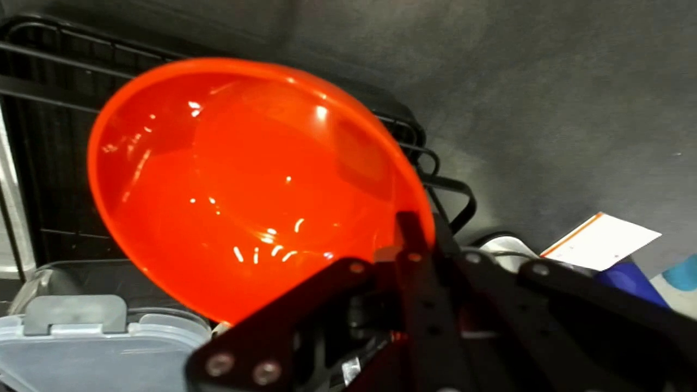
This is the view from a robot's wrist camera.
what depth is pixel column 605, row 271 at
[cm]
63.2cm

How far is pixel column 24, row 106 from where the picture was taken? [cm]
29.0cm

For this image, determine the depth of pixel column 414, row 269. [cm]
11.8cm

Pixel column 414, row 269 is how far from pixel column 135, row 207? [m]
0.124m

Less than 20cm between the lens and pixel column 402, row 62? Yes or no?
No

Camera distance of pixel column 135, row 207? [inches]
6.7in

